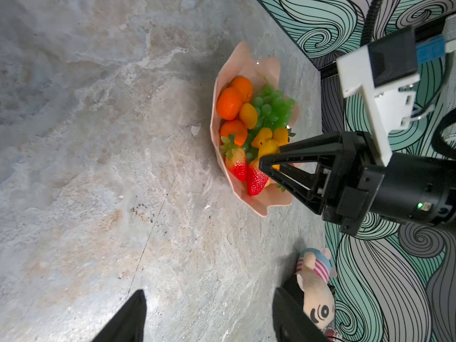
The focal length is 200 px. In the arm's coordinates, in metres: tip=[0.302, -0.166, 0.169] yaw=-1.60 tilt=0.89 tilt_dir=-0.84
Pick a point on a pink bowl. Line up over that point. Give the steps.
Pink bowl: pixel (260, 71)
Where the gripper would land: (106, 246)
Gap right in the picture ≈ 0.218 m
Gap up in the picture ≈ 0.255 m
Picture right, in the arm's axes = (cos(yaw), sin(yaw)) = (cos(-1.60), sin(-1.60)) = (-0.029, -1.000)
Picture up, in the arm's axes = (-sin(yaw), cos(yaw)) = (1.000, -0.029)
Move = gap right · picture right + gap up · picture up = 0.218 · (-0.029, -1.000) + 0.255 · (1.000, -0.029) = (0.249, -0.225) m
New position = tip + move = (0.302, -0.166) + (0.249, -0.225) = (0.551, -0.391) m
Length of the move = √(0.249² + (-0.225)²) = 0.336 m
Lined up before moving (within 0.02 m)? 0.336 ≥ 0.02, so no
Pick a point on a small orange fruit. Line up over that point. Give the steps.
Small orange fruit: pixel (242, 84)
Where the gripper would land: (106, 246)
Gap right in the picture ≈ 0.170 m
Gap up in the picture ≈ 0.214 m
Picture right, in the arm's axes = (cos(yaw), sin(yaw)) = (cos(-1.60), sin(-1.60)) = (-0.029, -1.000)
Picture up, in the arm's axes = (-sin(yaw), cos(yaw)) = (1.000, -0.029)
Move = gap right · picture right + gap up · picture up = 0.170 · (-0.029, -1.000) + 0.214 · (1.000, -0.029) = (0.209, -0.176) m
New position = tip + move = (0.302, -0.166) + (0.209, -0.176) = (0.511, -0.342) m
Length of the move = √(0.209² + (-0.176)²) = 0.273 m
Lined up before moving (within 0.02 m)? 0.273 ≥ 0.02, so no
